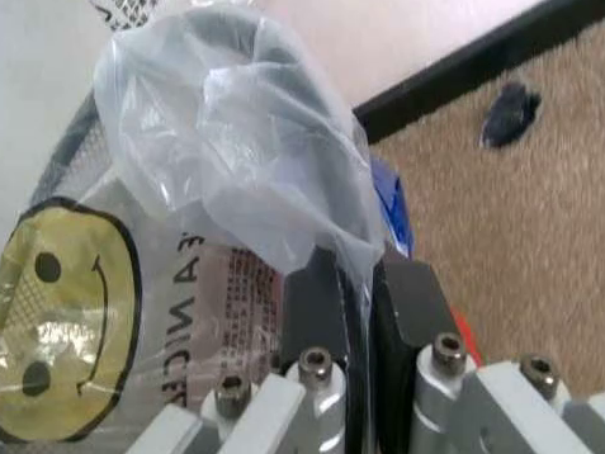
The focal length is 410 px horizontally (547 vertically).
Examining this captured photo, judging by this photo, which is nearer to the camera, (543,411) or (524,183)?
(543,411)

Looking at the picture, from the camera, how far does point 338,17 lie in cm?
37.6

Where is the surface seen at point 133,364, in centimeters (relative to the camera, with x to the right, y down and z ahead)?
(-9.4, 5.8, 22.7)

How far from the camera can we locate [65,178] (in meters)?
0.209

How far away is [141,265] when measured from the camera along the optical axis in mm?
223

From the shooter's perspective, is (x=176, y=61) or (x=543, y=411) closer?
(x=543, y=411)

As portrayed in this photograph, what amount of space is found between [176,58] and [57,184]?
9.7cm

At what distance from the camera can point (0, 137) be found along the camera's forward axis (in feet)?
1.464

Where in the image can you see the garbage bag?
[221,137]

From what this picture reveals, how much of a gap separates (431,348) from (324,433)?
0.090 feet

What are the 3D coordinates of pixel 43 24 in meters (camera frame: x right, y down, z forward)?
(-0.221, -0.129, 0.357)

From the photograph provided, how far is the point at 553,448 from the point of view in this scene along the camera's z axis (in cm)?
6.2

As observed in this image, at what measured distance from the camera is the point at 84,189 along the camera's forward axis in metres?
0.211

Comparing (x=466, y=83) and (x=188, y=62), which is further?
(x=466, y=83)

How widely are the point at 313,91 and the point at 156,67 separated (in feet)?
0.247

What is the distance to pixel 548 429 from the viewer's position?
6.5 cm

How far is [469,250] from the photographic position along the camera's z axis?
403mm

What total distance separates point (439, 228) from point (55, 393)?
350 millimetres
